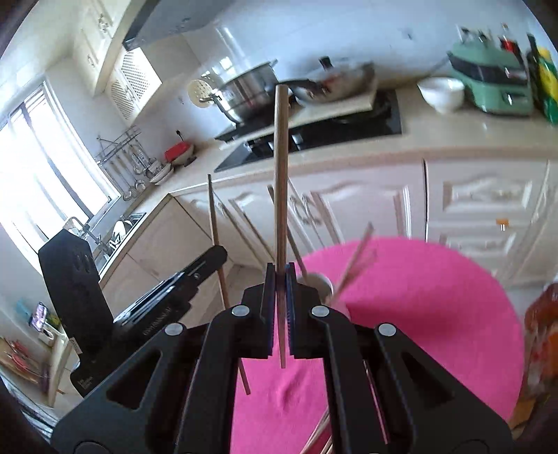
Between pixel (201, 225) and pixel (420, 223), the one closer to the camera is pixel (420, 223).
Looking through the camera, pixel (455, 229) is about 49.4 cm away.
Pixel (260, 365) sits 30.8 cm from the camera.
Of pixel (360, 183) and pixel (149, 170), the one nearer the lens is pixel (360, 183).
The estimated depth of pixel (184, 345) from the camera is 6.2 cm.
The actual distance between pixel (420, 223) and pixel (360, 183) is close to 23.1 cm.
